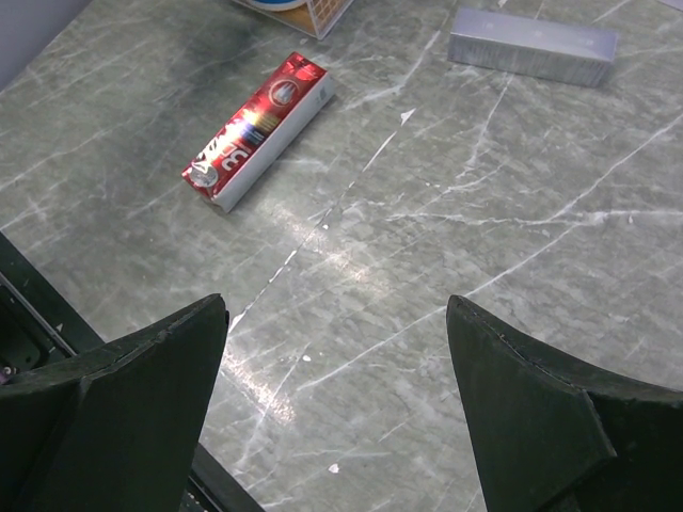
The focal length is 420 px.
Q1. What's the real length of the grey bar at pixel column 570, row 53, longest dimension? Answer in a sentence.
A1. It comes to about 16.7 centimeters.

